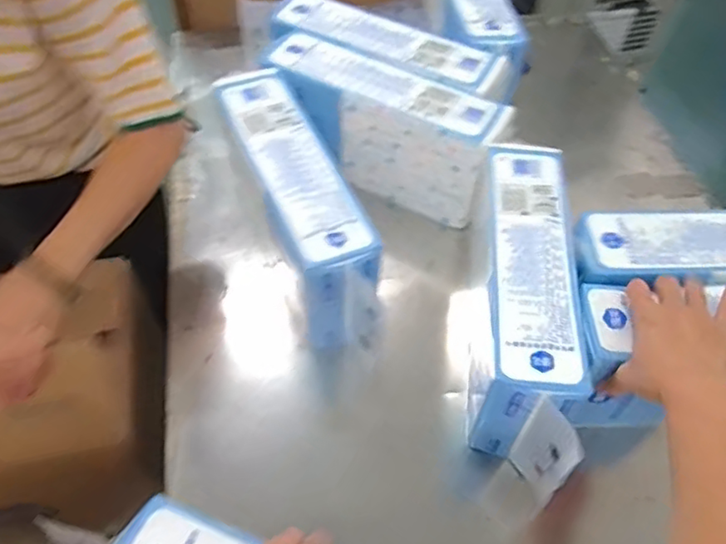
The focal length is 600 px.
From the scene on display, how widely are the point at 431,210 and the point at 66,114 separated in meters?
0.450

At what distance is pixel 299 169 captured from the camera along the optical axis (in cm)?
68.3

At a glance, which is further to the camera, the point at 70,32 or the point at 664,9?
the point at 664,9

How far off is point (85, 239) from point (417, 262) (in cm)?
44.6

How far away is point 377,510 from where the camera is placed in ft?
2.932

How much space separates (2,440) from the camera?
63.7cm

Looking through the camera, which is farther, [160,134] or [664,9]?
[664,9]

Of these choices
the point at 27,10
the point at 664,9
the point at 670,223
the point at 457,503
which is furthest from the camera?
the point at 664,9

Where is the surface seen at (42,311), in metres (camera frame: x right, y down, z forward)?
(-0.323, 0.041, 0.619)

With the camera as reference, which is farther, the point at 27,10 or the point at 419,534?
the point at 419,534

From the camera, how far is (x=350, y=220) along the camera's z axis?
634mm

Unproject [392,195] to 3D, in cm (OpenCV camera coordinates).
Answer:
(4.2, -10.6, 84.2)

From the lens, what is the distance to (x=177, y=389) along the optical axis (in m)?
0.681

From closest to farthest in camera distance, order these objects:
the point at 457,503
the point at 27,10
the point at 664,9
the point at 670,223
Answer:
the point at 27,10
the point at 670,223
the point at 457,503
the point at 664,9

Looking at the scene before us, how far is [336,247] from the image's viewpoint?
24.08 inches

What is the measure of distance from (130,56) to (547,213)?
0.456 m

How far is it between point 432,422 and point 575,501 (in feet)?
0.734

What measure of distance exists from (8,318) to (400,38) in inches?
23.09

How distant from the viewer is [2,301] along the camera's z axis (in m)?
0.619

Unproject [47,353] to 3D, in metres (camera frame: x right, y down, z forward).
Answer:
(-0.318, 0.083, 0.617)

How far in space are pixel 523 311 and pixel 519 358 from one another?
5.3cm

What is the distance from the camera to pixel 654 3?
4.291 feet

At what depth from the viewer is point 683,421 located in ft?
1.378
